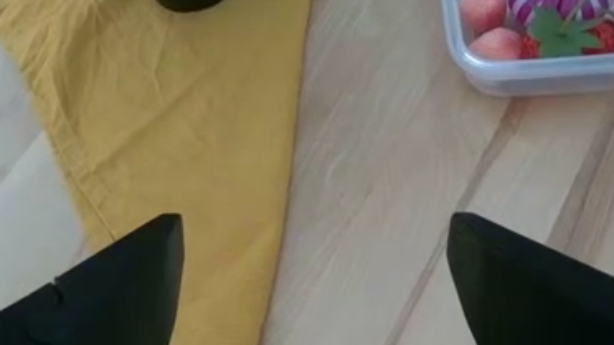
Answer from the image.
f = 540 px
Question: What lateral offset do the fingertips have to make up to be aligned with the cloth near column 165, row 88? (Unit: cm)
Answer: 8.5 cm to the left, more or less.

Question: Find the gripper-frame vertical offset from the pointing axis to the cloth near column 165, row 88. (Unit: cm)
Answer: It's 3.3 cm down.

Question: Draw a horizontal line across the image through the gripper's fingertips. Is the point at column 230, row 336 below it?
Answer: Yes.

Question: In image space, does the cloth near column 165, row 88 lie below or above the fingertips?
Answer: The cloth near column 165, row 88 appears above the fingertips in the picture.

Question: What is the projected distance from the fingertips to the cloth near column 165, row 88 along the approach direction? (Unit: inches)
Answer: 10.6 in from the fingertips.

